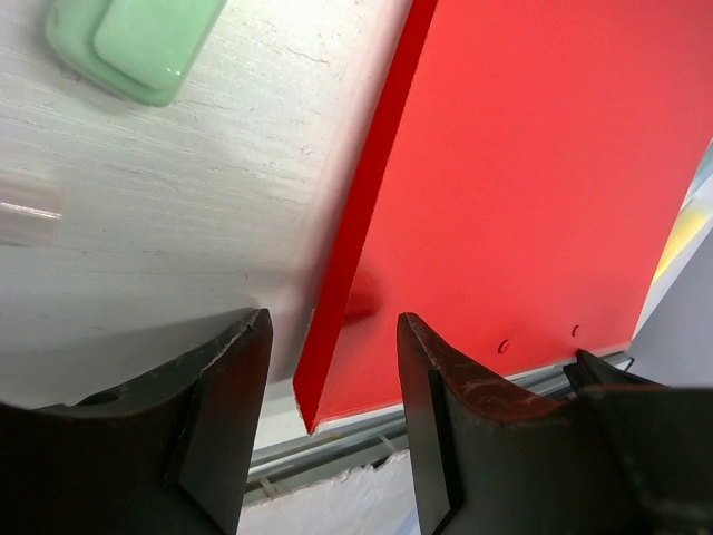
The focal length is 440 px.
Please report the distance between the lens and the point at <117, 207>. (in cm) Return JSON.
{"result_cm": 10.5}
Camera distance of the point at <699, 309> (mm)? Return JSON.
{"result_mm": 636}
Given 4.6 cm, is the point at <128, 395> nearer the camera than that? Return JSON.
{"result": false}
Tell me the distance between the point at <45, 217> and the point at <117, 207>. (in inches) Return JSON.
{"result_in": 0.6}
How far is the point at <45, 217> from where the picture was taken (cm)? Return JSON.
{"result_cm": 9.6}
